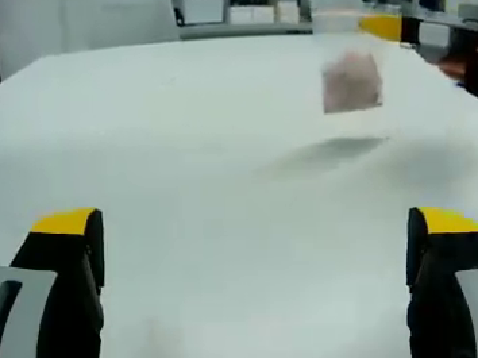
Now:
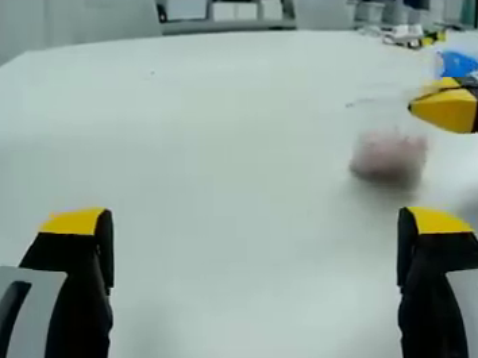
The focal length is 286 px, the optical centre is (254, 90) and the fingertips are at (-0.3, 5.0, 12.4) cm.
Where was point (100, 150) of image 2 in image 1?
[115, 157]
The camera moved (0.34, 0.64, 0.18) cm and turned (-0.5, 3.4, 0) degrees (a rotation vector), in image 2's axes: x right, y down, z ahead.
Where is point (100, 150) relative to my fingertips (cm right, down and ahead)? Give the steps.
Same point in image 1: (115, 157)
Lens distortion: too large to triangulate
Depth: about 28.0 cm
Right of the camera: about -17.1 cm
Down from the camera: about 6.7 cm
From the fingertips = (right, down, depth) - fingertips = (-17.1, 6.7, 28.0) - (-0.3, 5.0, 12.4) = (-16.8, 1.7, 15.6) cm
Would closing now pinch that exact spot? no
